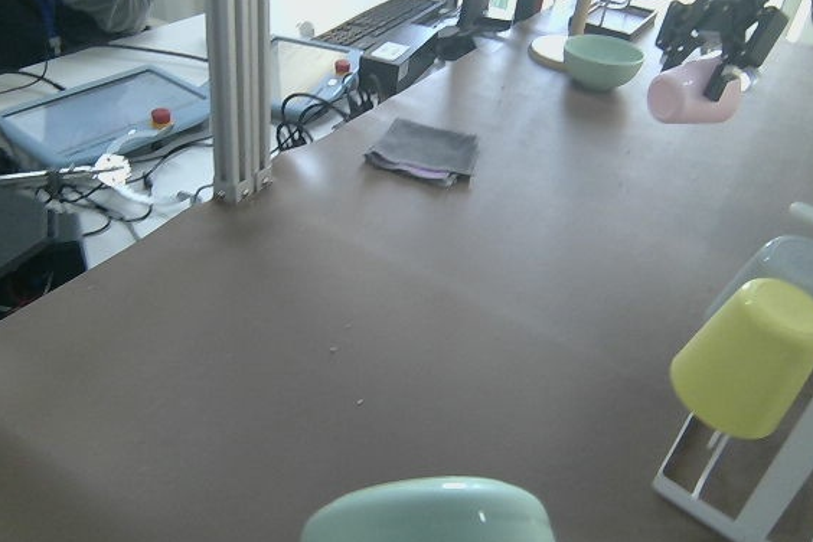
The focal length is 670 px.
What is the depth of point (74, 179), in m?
0.805
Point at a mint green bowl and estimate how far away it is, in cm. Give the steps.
Position in the image: (600, 62)
Opposite edges: (565, 63), (642, 63)
Apparent span = 642 - 565 = 77 px
True span ~ 11.2 cm
Distance = focal length * true span / apparent span = 670 * 11.2 / 77 = 97.5 cm
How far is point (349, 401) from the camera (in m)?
0.521
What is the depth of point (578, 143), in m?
0.890
